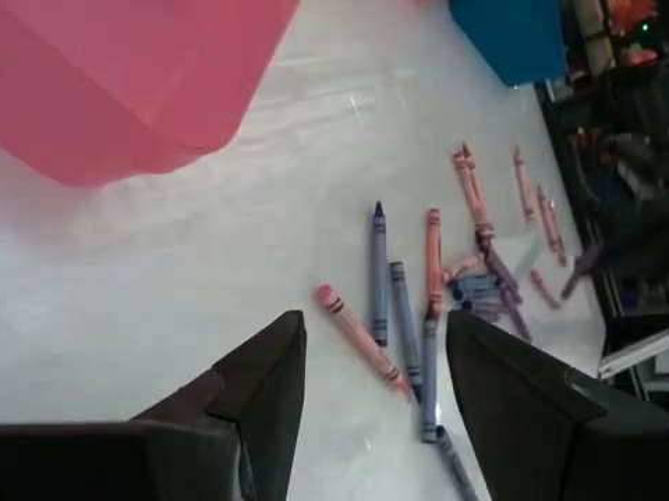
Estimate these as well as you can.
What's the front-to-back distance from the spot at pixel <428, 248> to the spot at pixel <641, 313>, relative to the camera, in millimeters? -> 422 mm
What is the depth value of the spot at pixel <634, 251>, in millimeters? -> 392 mm
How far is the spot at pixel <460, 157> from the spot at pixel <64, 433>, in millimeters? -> 428 mm
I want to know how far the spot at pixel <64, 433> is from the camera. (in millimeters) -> 35 mm
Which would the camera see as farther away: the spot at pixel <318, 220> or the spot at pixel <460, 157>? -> the spot at pixel <460, 157>
